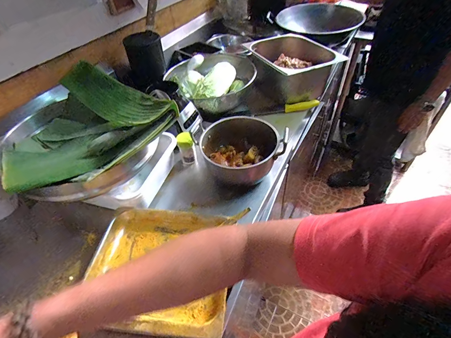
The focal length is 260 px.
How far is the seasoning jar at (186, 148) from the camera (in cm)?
72.1
